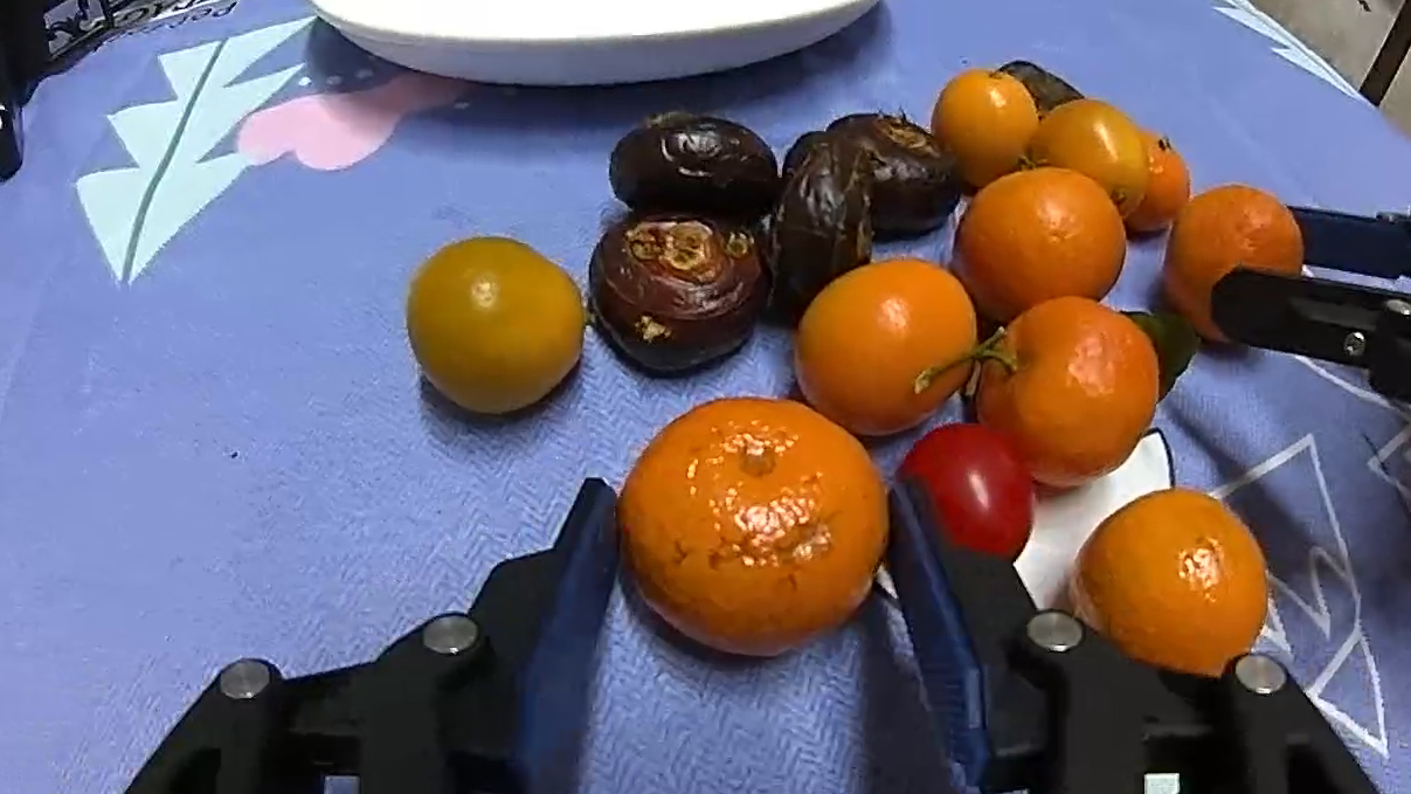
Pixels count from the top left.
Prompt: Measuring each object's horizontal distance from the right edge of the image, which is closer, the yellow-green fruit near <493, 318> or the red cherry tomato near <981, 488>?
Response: the red cherry tomato

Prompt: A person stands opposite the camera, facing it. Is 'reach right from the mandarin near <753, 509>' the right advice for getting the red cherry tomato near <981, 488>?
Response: no

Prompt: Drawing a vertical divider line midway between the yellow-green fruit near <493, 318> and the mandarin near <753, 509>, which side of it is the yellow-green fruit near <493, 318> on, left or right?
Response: left

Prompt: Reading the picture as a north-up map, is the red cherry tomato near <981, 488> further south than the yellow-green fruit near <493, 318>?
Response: yes

